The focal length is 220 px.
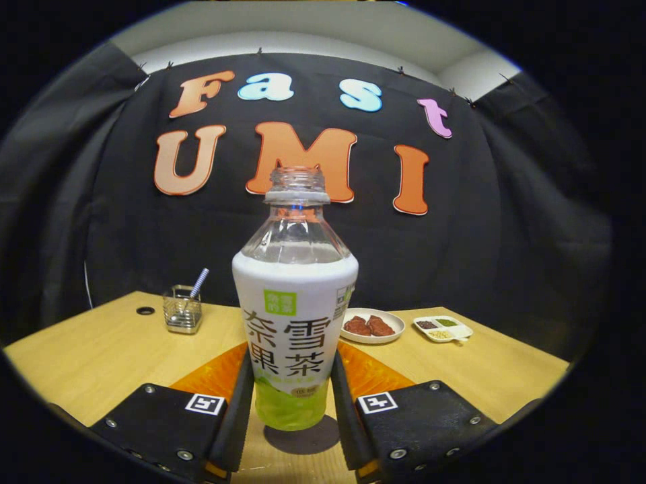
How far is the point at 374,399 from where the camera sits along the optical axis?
6.9 centimetres

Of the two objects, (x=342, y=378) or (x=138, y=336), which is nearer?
(x=342, y=378)

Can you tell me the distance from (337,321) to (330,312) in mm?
11

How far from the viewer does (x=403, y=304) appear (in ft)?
2.34

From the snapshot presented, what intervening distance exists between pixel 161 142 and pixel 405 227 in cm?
95.5

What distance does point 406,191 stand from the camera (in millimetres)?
713

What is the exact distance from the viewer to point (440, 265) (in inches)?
29.20

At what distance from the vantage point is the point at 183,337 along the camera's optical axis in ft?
1.11

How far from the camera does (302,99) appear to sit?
25.99 inches

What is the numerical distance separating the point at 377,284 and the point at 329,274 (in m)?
0.65

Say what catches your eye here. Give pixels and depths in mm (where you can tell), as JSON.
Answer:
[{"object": "uncapped clear bottle", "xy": [295, 316]}, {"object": "small divided dish", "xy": [443, 329], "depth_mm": 454}, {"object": "small see-through cup", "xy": [183, 310]}, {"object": "wooden table", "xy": [98, 357]}]

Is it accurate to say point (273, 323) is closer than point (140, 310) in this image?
Yes

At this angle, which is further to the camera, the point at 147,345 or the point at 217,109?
the point at 217,109

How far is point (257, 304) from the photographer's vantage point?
0.09m

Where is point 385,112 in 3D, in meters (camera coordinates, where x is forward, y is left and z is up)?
(0.713, -0.270, 0.591)

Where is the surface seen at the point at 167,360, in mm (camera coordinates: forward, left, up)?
(247, 251, -229)

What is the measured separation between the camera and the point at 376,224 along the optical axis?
2.266ft

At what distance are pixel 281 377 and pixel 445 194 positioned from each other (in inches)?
34.43
